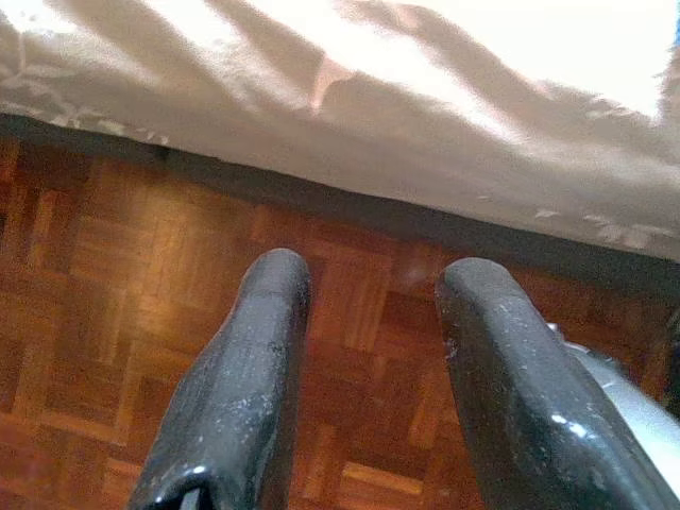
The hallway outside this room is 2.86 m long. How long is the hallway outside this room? The hallway is 2.86 m long.
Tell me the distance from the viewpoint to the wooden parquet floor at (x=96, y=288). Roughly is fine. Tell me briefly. Somewhere near 80 centimetres.
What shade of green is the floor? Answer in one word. Brown
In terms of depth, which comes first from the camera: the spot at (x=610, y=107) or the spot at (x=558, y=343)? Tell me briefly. I'd say the spot at (x=558, y=343).
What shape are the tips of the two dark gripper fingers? The tips of the fingers are rounded.
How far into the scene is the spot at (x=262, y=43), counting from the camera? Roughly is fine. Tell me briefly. It's about 24 centimetres away.
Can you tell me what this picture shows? Two dark gripper fingers point toward a pale, shiny draped cloth above a brown wooden parquet floor, with part of a whitish object at the right.
